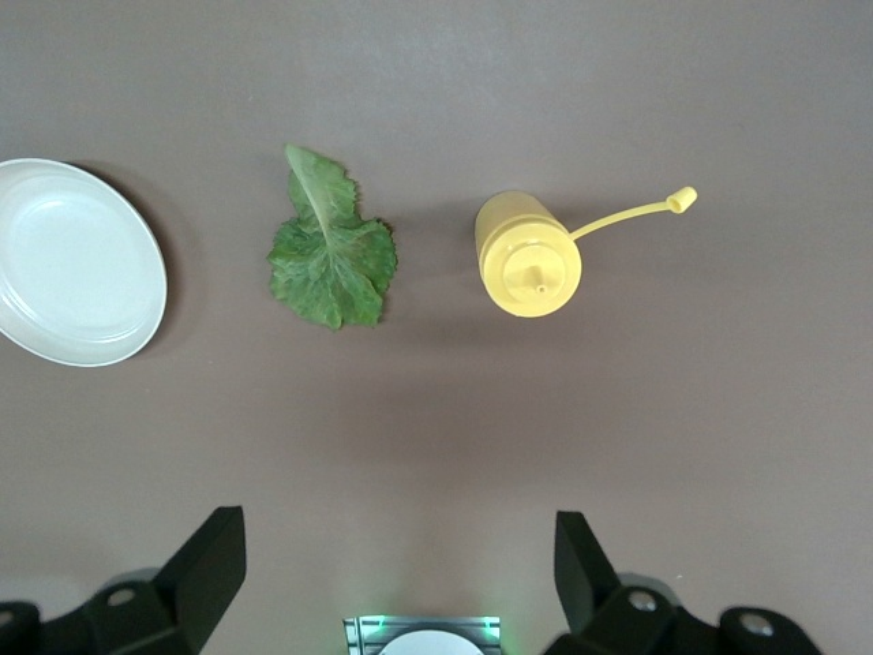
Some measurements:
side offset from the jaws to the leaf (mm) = 84 to the left
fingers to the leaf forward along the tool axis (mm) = 329
